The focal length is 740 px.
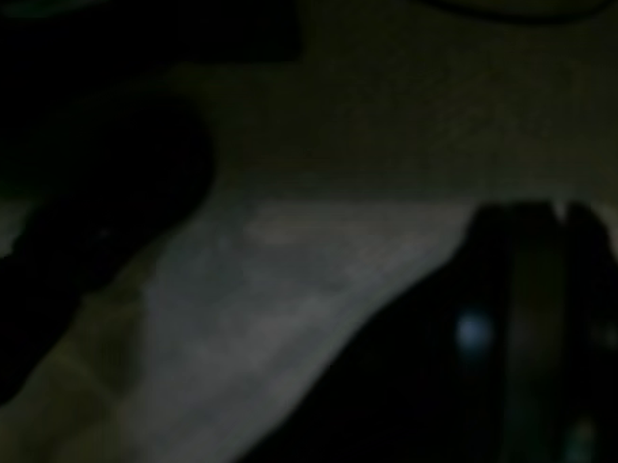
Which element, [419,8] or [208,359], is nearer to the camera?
[419,8]

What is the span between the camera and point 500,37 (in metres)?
0.599

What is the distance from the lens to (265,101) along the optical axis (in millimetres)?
704

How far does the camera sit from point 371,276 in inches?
30.59

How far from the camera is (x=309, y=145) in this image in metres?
0.714

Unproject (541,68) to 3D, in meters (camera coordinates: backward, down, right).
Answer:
(-0.600, -0.137, 0.190)

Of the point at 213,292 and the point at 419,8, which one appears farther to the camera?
the point at 213,292

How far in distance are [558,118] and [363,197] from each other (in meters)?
0.204

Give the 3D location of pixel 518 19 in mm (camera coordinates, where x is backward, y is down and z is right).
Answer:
(-587, -171, 166)

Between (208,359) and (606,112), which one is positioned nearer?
(606,112)

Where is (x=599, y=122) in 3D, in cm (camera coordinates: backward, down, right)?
(-60.6, -9.6, 24.6)

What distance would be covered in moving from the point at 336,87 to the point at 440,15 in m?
0.116

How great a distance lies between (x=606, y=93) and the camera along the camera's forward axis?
59.1 cm

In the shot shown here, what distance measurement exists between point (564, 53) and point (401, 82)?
0.142 metres

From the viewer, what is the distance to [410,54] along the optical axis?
24.92 inches

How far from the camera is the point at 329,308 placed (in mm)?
819

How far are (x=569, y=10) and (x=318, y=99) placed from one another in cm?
23.3

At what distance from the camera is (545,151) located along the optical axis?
0.637m

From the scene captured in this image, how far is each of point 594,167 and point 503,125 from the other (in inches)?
3.54

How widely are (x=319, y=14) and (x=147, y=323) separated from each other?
1.433 feet

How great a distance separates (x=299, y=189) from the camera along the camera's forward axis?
0.744 metres
